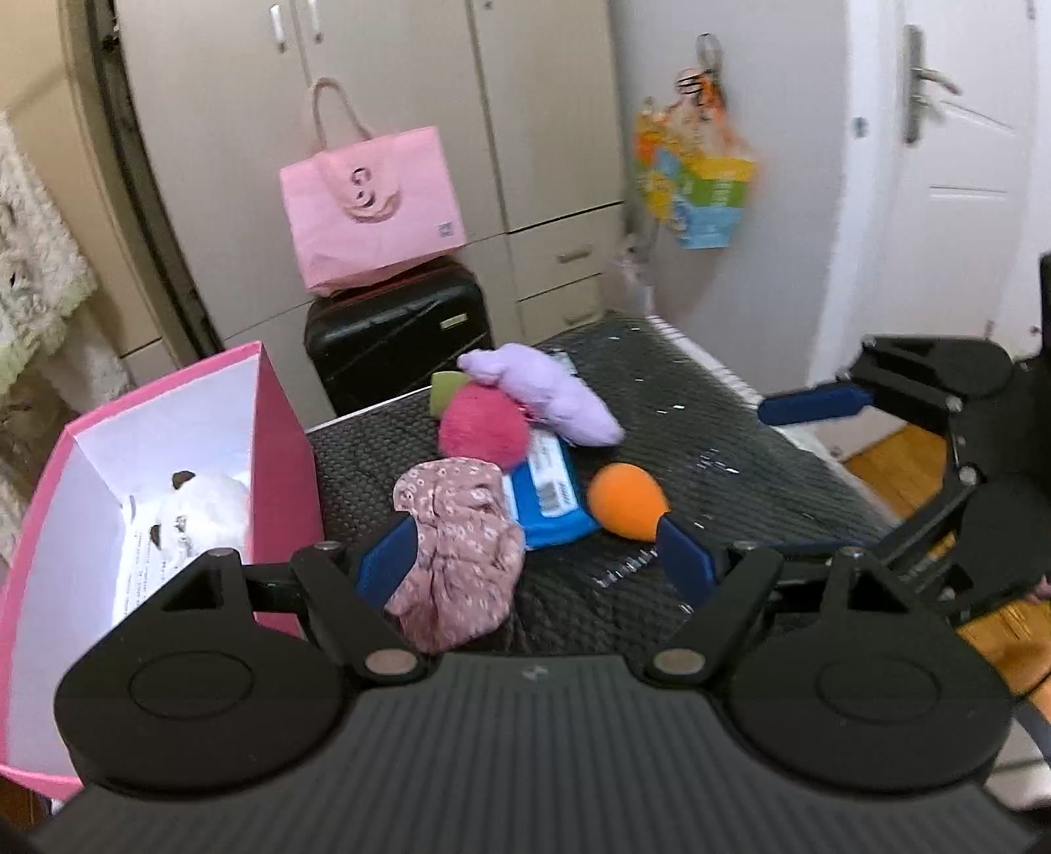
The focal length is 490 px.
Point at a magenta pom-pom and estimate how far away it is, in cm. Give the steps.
Position in the image: (483, 427)
Endpoints: (441, 414), (529, 435)
Span in pixels = sqrt((529 - 441)^2 + (435 - 414)^2) = 90 px
Physical span: about 5.8 cm
Distance = focal length * physical span / span in pixels = 490 * 5.8 / 90 = 31.6 cm
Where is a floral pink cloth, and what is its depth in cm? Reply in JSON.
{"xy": [460, 546], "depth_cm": 23.5}
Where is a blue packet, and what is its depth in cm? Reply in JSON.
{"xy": [549, 503], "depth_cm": 29.2}
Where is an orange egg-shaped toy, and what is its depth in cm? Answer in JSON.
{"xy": [628, 503], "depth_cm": 26.7}
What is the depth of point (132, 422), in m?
0.288
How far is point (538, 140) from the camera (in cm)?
100.3
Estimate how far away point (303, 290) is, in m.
0.945
